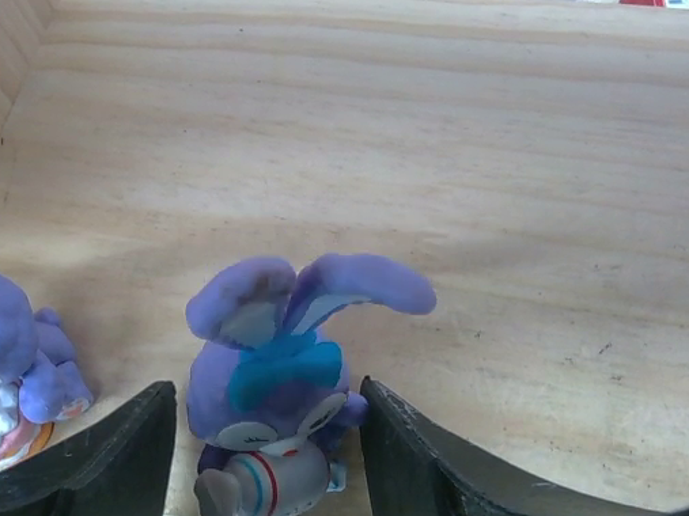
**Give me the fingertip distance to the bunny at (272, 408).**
Roughly 3.1 cm.

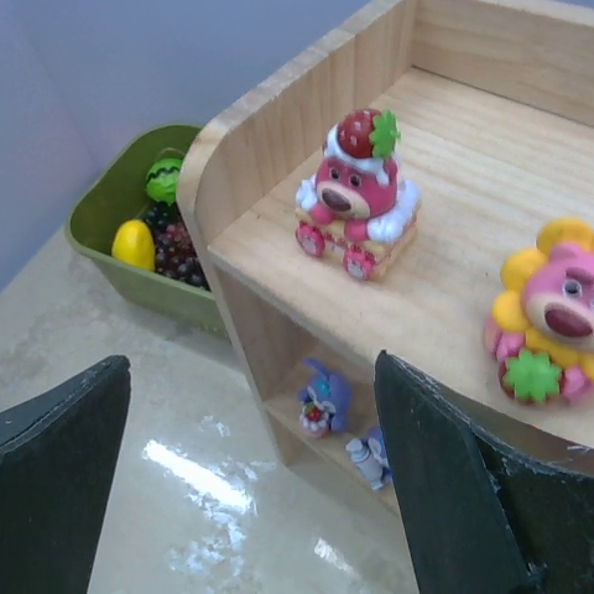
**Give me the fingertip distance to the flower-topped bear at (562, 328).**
Roughly 10.4 cm.

